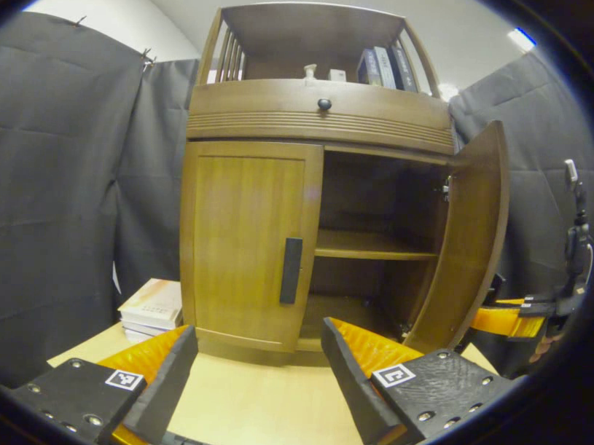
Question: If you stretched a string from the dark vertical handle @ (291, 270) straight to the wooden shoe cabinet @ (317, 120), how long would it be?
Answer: ~36.6 cm

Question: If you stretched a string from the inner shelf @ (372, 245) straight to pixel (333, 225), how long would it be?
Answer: ~27.5 cm

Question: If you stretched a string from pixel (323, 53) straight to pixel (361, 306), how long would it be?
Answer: ~109.2 cm

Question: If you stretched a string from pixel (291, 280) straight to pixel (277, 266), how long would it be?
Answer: ~4.8 cm

